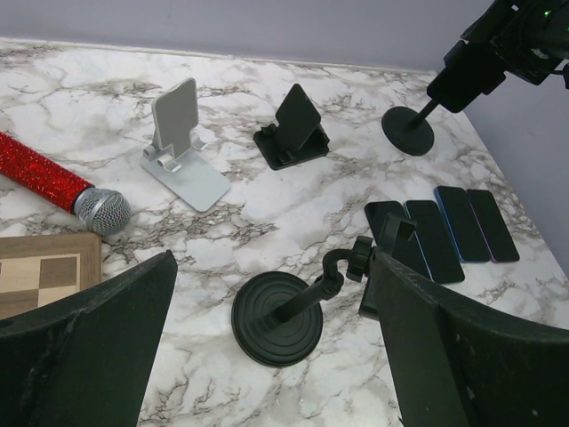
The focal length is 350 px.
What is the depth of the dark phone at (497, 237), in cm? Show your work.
Actual size ≈ 14.3 cm
Edge pixels: (477, 191), (508, 262)
Size in pixels = √((508 − 477)² + (262 − 191)²) = 77 px
Depth = focal length × actual size / size in pixels = 350 × 14.3 / 77 = 65.0 cm
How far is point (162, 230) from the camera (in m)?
0.422
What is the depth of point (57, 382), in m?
0.074
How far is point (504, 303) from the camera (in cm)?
57.3
